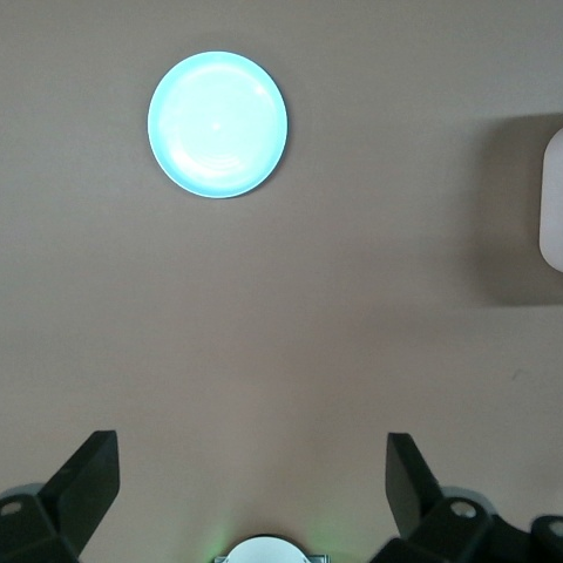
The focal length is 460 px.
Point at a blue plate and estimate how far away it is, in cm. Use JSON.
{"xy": [217, 123], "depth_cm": 60.9}
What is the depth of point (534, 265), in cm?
63.3
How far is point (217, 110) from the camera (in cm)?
60.6
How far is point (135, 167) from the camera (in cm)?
63.2
